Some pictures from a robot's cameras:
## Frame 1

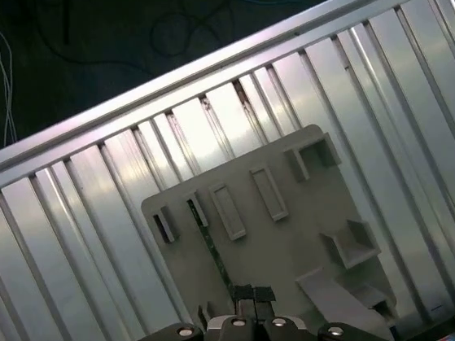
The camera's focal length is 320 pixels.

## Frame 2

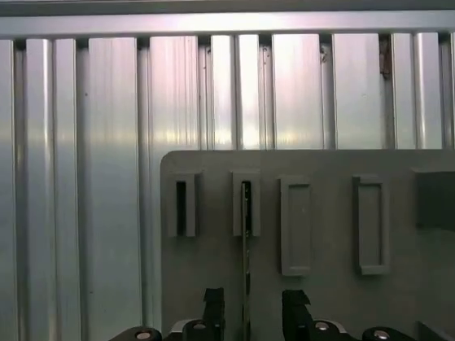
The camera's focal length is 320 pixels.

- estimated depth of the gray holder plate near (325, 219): 198 millimetres
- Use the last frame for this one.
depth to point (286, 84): 210 millimetres
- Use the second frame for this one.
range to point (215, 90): 210 millimetres
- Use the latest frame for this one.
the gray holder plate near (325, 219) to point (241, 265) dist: 59 millimetres
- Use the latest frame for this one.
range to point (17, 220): 207 millimetres
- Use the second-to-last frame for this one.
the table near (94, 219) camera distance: 343 millimetres
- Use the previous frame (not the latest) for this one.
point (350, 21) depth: 351 millimetres
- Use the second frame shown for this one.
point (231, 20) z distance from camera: 211 millimetres
